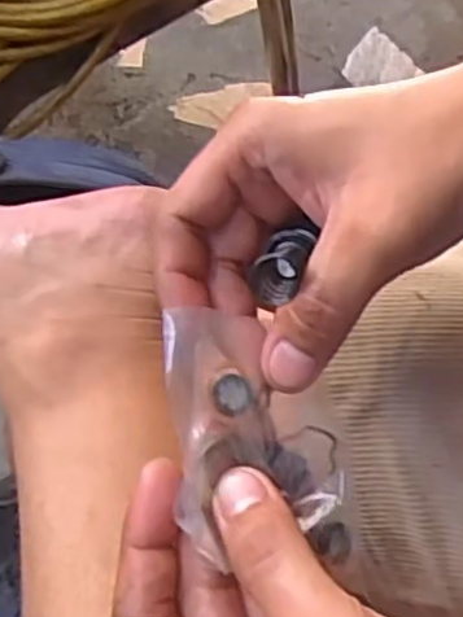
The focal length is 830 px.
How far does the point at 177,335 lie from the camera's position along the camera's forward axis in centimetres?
27.6

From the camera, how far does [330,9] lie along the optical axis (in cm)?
116.4

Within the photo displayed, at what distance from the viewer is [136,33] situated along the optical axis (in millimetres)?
686

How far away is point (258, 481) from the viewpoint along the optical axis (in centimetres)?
27.8

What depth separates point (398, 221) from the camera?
26.3cm

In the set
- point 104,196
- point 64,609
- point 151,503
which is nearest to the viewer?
point 151,503

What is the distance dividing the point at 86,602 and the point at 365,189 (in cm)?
19.5

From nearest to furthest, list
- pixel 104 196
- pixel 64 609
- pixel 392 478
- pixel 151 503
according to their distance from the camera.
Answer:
pixel 151 503 < pixel 64 609 < pixel 392 478 < pixel 104 196

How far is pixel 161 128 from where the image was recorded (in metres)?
1.098

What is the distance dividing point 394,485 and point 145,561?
147mm

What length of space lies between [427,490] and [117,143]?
0.814 meters

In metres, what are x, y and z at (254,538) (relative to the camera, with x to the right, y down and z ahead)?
(0.006, 0.067, 0.259)

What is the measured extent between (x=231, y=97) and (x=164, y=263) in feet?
2.804

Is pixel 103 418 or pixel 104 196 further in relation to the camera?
pixel 104 196

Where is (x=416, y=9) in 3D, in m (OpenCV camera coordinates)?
(0.264, -0.424, 1.153)

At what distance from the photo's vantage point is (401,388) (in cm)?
37.8

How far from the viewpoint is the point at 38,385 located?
1.244 ft

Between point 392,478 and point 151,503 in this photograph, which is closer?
point 151,503

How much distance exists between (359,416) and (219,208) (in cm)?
13.4

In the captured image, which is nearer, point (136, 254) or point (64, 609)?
point (64, 609)

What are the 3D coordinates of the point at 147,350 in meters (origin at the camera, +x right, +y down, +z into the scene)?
(-0.040, 0.019, 0.391)

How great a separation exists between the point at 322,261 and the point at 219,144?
56 millimetres

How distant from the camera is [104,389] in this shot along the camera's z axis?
1.236 feet
